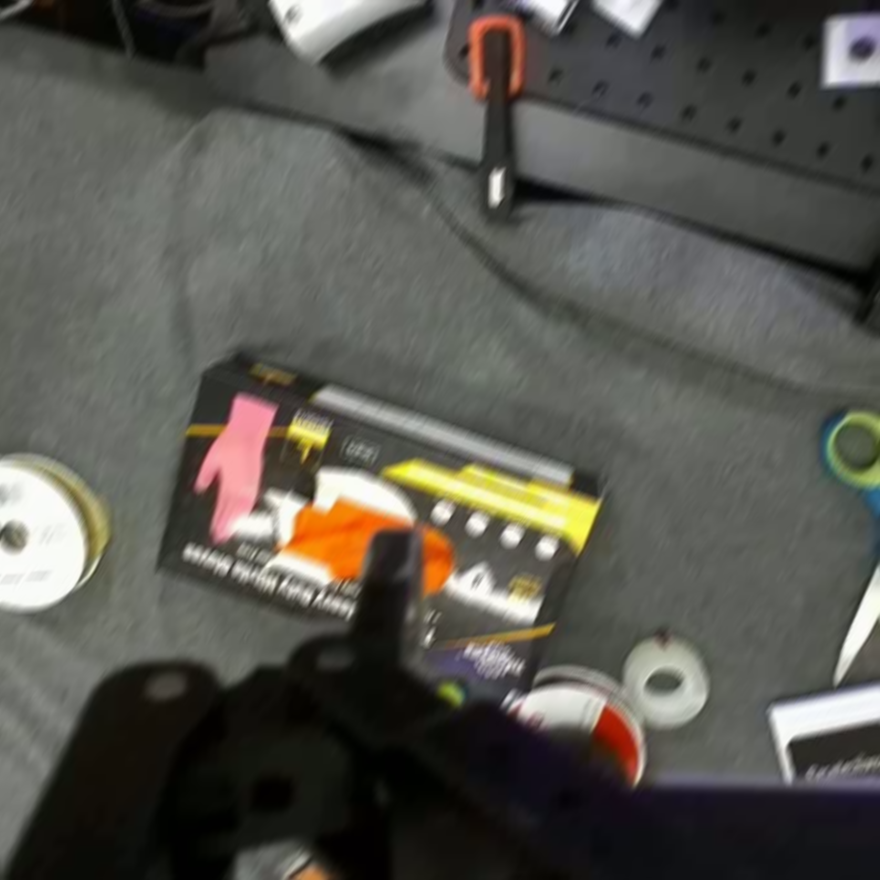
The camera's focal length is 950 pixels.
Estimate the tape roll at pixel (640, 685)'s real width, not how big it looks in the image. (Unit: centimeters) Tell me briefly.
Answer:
Probably around 5.4cm.
